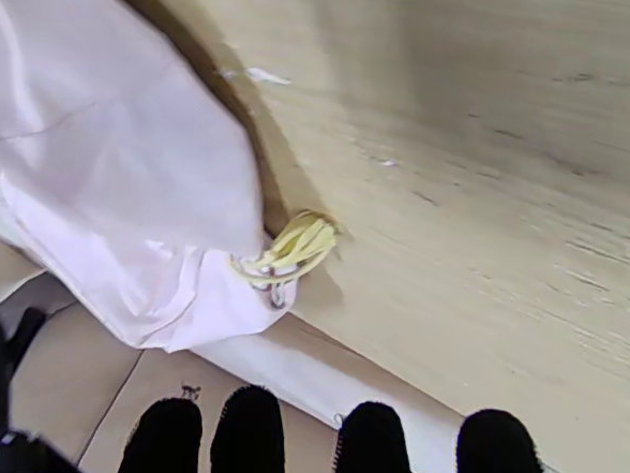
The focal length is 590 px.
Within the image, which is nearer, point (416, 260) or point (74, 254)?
point (416, 260)

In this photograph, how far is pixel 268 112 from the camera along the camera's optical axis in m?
0.322

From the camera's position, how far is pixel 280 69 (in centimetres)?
28.3

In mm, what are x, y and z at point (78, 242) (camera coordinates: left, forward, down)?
(228, 541, 6)

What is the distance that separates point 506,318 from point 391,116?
14.4cm

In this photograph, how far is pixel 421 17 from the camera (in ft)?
0.683

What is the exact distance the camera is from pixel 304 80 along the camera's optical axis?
0.913 ft

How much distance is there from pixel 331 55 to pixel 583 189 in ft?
0.358

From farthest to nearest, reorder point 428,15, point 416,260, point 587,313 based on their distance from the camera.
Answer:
point 416,260, point 587,313, point 428,15

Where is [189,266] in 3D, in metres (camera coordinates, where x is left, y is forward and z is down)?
(0.117, 0.528, 0.028)

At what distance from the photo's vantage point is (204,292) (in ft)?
1.668

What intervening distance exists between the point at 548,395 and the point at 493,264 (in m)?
0.130

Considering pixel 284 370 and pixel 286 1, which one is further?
pixel 284 370

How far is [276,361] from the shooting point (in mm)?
595

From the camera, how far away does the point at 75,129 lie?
0.920ft

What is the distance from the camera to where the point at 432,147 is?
260 mm

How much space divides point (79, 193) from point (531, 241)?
0.223m

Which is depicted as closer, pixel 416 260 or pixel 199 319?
pixel 416 260

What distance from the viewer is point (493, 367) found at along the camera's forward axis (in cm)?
40.4

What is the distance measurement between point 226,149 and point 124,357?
415 mm

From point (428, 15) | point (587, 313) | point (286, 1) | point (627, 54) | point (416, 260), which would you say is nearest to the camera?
point (627, 54)

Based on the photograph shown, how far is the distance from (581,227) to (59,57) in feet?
0.759

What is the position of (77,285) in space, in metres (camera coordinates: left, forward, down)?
(0.247, 0.579, 0.050)
